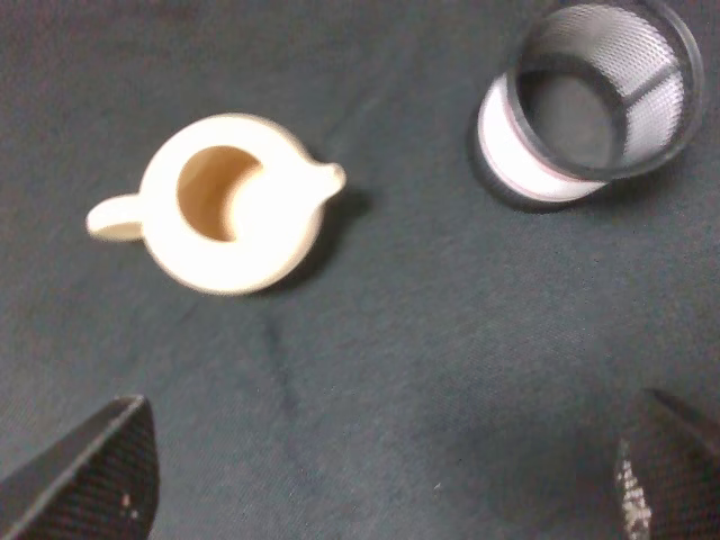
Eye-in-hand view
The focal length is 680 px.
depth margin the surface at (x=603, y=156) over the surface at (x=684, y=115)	2.9 in.
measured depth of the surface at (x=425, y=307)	14.7 in.
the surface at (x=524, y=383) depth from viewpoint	14.7 in.
